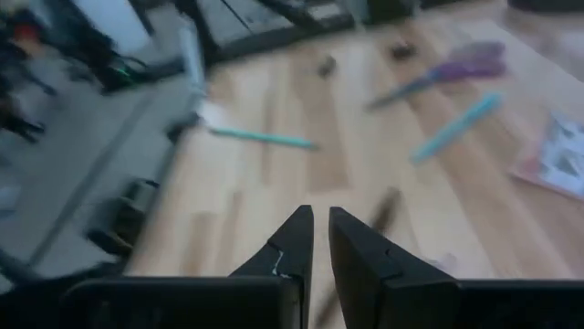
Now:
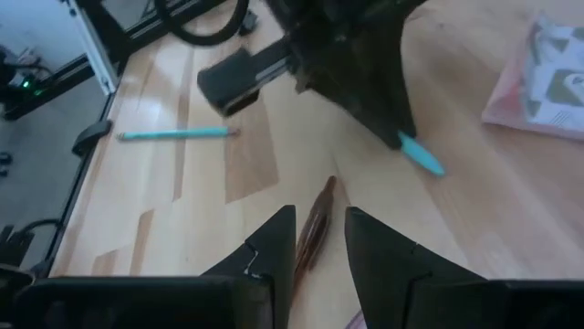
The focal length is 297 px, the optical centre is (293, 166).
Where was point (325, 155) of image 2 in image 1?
[388, 175]
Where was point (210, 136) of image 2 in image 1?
[292, 144]
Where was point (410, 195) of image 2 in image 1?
[450, 212]
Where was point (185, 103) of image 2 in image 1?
[270, 114]
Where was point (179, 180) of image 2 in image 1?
[266, 172]
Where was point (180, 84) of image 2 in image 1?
[263, 99]
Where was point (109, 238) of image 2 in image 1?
[205, 204]
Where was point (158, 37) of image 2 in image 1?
[240, 56]
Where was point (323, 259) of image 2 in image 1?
hidden
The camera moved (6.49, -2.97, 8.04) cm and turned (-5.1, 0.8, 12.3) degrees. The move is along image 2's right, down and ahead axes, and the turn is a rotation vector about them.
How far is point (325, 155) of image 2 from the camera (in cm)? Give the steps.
Match in image 1: (388, 175)
Lens distortion: small
Corrected for the turn = (388, 175) rotated by (5.1, -0.8, -12.3) degrees = (381, 129)
Shift in x = 381 − 325 = 56 px
Pixels from centre = 381 − 293 = 88 px
Depth = (focal length × move right − pixels from centre × move ahead) / shift = (297 × 6.49 − 88 × 8.04) / 56 = (1927.53 − 707.52) / 56 = 1220.01 / 56 = 21.8 cm
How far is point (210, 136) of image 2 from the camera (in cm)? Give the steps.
Match in image 1: (292, 144)
Lens distortion: small
Corrected for the turn = (292, 144) rotated by (5.1, -0.8, -12.3) degrees = (280, 119)
Shift in x = 280 − 210 = 70 px
Pixels from centre = 280 − 293 = -13 px
Depth = (focal length × move right − pixels from centre × move ahead) / shift = (297 × 6.49 − (-13) × 8.04) / 70 = (1927.53 − (-104.52)) / 70 = 2032.05 / 70 = 29.0 cm
